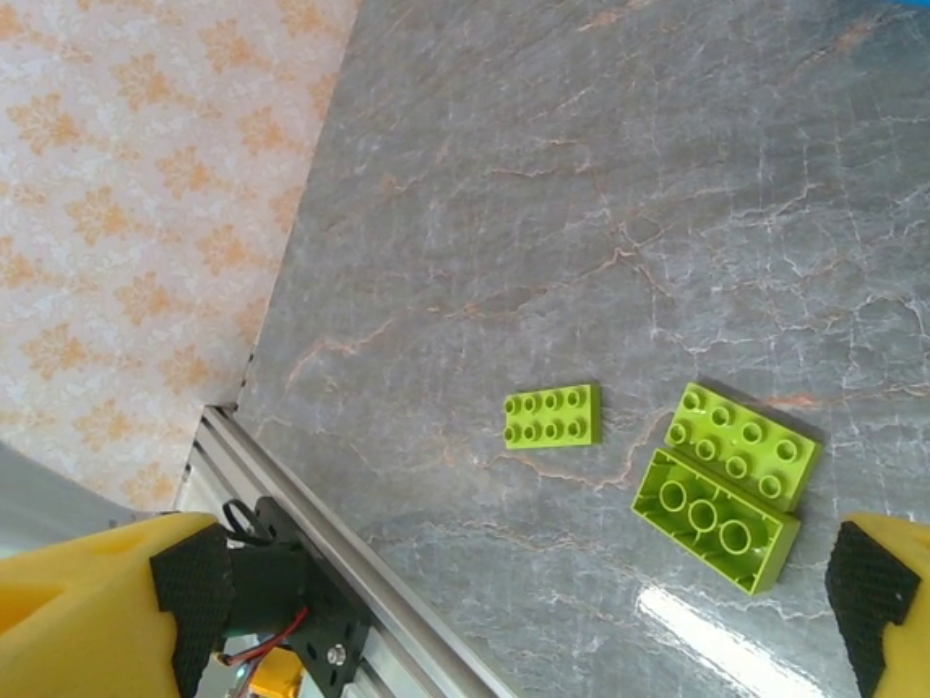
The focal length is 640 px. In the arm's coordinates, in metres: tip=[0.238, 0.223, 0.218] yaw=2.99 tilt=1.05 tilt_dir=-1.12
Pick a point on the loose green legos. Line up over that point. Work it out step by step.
Loose green legos: at (726, 481)
Where the gripper would land: (921, 533)
Error right in the image ≈ -0.067 m
Error up in the image ≈ 0.021 m
Image right, in the arm's axes = (cos(yaw), sin(yaw)) = (cos(2.99), sin(2.99)) = (-0.989, 0.151)
Image up, in the arm's axes = (-sin(yaw), cos(yaw)) = (-0.151, -0.989)
Move = error right × image right + error up × image up = -0.067 × (-0.989, 0.151) + 0.021 × (-0.151, -0.989) = (0.063, -0.031) m
Target = tip + move = (0.238, 0.223) + (0.063, -0.031) = (0.301, 0.192) m
Length of the move = √(0.063² + (-0.031)²) = 0.070 m
Lined up to begin with (within 0.02 m)? 0.070 ≥ 0.02, so no
